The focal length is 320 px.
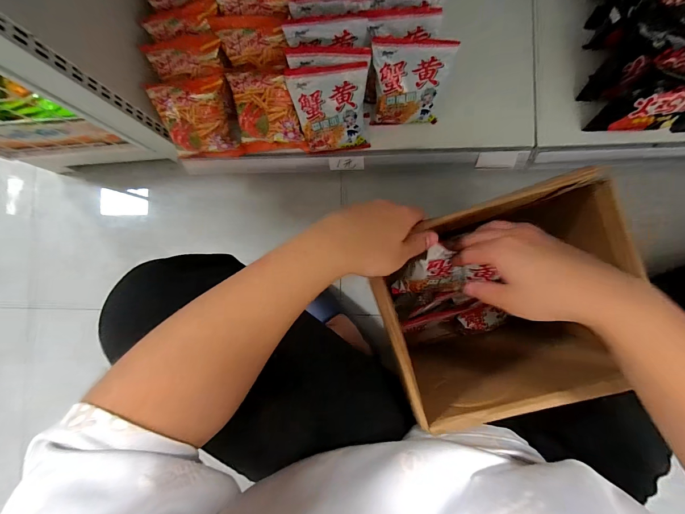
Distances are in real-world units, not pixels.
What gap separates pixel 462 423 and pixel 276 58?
609 millimetres

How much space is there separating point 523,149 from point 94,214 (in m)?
0.95

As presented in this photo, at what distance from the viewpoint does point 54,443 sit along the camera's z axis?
0.741ft

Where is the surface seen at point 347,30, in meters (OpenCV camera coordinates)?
(0.008, -0.356, 0.509)

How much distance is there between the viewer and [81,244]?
2.484 feet

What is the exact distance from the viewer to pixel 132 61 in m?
0.60

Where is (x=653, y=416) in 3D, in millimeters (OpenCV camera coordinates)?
(277, 142, 287)

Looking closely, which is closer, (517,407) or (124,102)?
(517,407)

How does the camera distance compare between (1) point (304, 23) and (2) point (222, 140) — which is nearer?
(1) point (304, 23)

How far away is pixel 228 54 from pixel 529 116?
0.55 metres

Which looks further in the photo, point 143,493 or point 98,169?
point 98,169

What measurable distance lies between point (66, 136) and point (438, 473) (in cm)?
83.9

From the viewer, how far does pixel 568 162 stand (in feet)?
1.94

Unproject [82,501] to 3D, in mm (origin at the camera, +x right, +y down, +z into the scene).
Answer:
(-162, 152, 200)

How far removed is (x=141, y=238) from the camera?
735 millimetres

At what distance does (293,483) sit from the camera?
28.2 centimetres

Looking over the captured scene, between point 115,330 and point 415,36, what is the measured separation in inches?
22.88

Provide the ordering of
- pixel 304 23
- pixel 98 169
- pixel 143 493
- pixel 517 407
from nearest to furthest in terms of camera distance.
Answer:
pixel 143 493, pixel 517 407, pixel 304 23, pixel 98 169

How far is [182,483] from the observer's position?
227 millimetres

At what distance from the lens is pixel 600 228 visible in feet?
1.20

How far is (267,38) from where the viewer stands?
529mm

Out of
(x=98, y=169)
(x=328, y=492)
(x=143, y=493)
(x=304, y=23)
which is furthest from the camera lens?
(x=98, y=169)

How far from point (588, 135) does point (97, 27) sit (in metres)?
0.85
